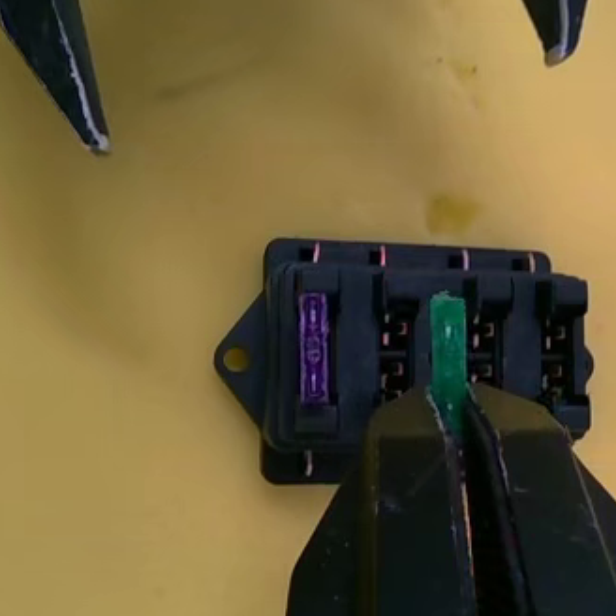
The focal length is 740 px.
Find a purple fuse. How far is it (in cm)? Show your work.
Position in the image: (312, 348)
Edge pixels: (314, 292), (314, 404)
Size in the image = 404 - 292 = 112 px
Physical size: about 2.1 cm
Distance = focal length * physical size / size in the image = 740 * 2.1 / 112 = 13.9 cm
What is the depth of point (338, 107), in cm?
16.1
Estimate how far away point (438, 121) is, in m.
0.167
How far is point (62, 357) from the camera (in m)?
0.141
